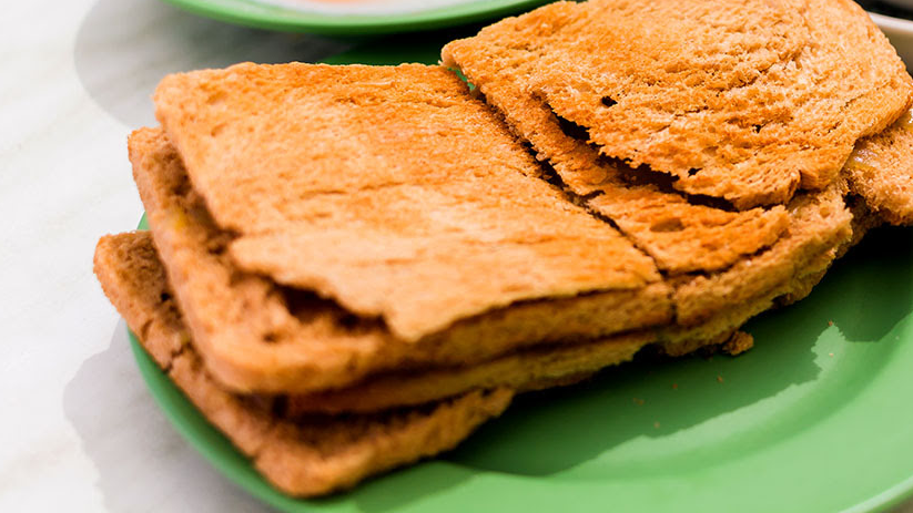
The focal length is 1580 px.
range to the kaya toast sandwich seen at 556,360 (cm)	31.7
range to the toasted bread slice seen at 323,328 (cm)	30.0
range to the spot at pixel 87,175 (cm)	39.4
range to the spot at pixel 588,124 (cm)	35.0
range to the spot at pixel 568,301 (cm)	31.1
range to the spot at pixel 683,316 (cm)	32.3
